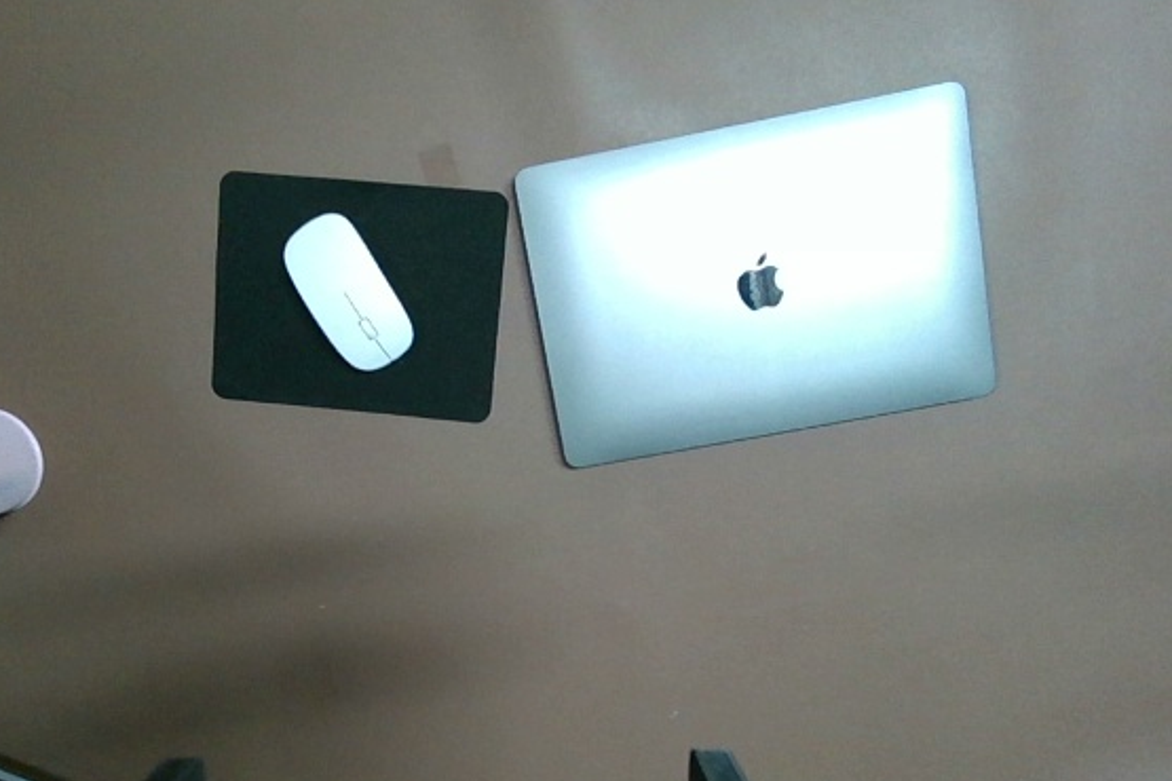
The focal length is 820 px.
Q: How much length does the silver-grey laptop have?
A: 30.1 centimeters
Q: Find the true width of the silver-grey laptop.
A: 20.9 centimeters
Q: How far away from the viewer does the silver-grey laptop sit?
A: 56.1 centimeters
